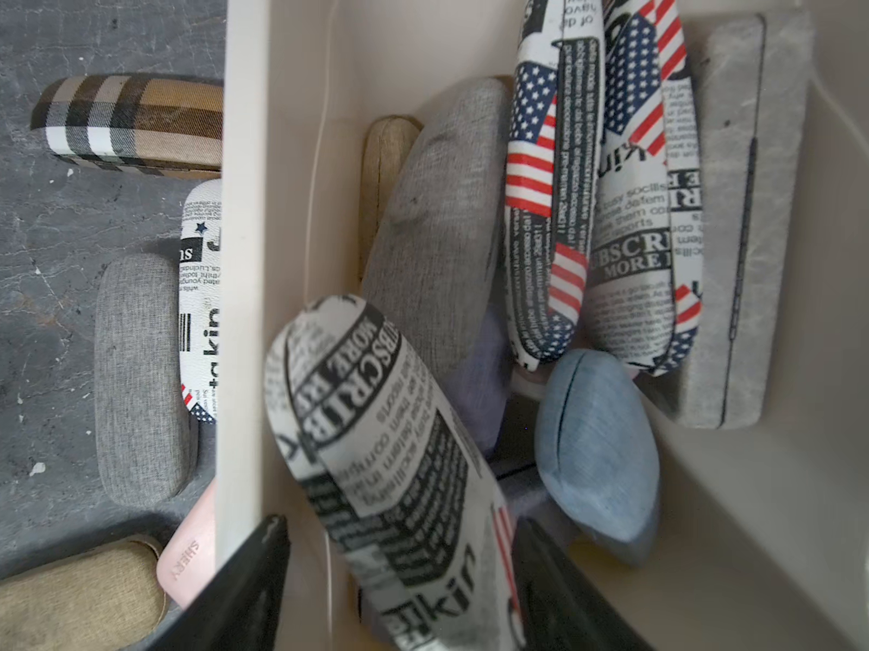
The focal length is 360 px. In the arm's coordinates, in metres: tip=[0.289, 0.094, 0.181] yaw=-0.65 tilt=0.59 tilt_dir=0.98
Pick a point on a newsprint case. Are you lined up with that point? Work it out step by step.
Newsprint case: at (386, 451)
Where the gripper would land: (406, 533)
Error right in the picture ≈ -0.004 m
Error up in the picture ≈ 0.023 m
Picture right, in the arm's axes = (cos(yaw), sin(yaw)) = (cos(-0.65), sin(-0.65)) = (0.796, -0.605)
Picture up, in the arm's axes = (-sin(yaw), cos(yaw)) = (0.605, 0.796)
Move = error right * picture right + error up * picture up = -0.004 * (0.796, -0.605) + 0.023 * (0.605, 0.796) = (0.011, 0.021) m
New position = tip + move = (0.289, 0.094) + (0.011, 0.021) = (0.300, 0.115) m
Distance to move = sqrt(0.011^2 + 0.021^2) = 0.024 m
Lined up (within 0.02 m)? 0.024 >= 0.02, so no
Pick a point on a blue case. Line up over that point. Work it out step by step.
Blue case: at (596, 451)
Where the gripper would land: (406, 533)
Error right in the picture ≈ 0.073 m
Error up in the picture ≈ 0.011 m
Picture right, in the arm's axes = (cos(yaw), sin(yaw)) = (cos(-0.65), sin(-0.65)) = (0.796, -0.605)
Picture up, in the arm's axes = (-sin(yaw), cos(yaw)) = (0.605, 0.796)
Move = error right * picture right + error up * picture up = 0.073 * (0.796, -0.605) + 0.011 * (0.605, 0.796) = (0.065, -0.035) m
New position = tip + move = (0.289, 0.094) + (0.065, -0.035) = (0.354, 0.059) m
Distance to move = sqrt(0.065^2 + (-0.035)^2) = 0.074 m
Lined up before moving (within 0.02 m)? 0.074 >= 0.02, so no
